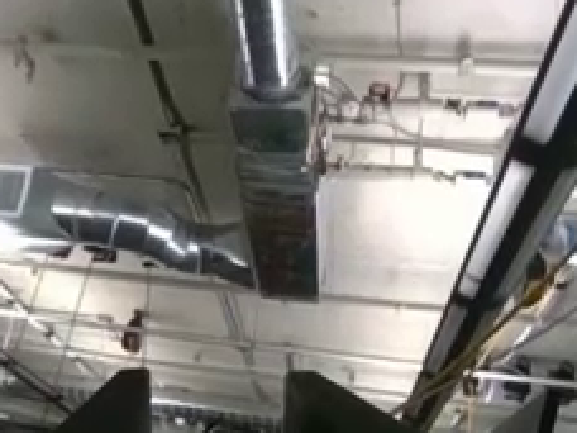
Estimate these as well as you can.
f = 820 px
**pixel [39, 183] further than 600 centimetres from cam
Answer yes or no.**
no

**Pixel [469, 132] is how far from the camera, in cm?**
around 298.1 centimetres

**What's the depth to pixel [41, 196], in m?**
around 3.488 metres

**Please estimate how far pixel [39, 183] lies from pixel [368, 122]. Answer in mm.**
around 1472 millimetres

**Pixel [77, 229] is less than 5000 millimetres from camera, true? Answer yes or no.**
yes

